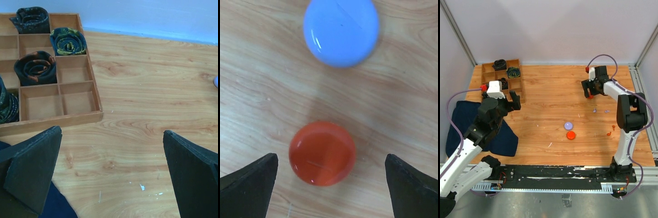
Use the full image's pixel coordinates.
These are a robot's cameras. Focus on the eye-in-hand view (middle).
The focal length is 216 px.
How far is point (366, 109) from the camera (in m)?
0.17
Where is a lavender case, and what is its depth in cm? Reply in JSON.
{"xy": [340, 31], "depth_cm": 13.5}
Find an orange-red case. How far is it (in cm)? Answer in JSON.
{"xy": [322, 153], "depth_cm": 15.2}
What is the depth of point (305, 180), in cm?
15.8
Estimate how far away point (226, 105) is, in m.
0.16
